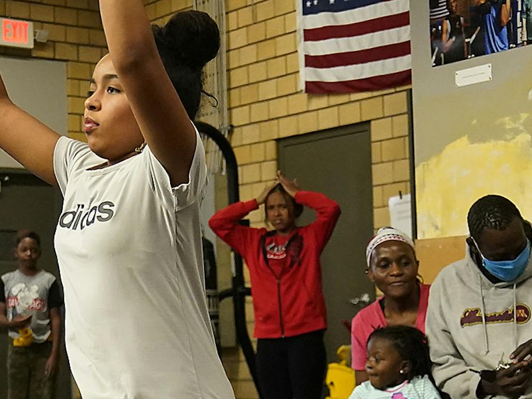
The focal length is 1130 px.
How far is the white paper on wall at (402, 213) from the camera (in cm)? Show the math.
Edges: (408, 193), (410, 239)
Actual size ≈ 31.0 cm
Apparent size = √((410 - 408)² + (239 - 193)²) = 46 px
Distance from the camera = focal length · actual size / apparent size = 1130 · 31.0 / 46 = 761.5 cm
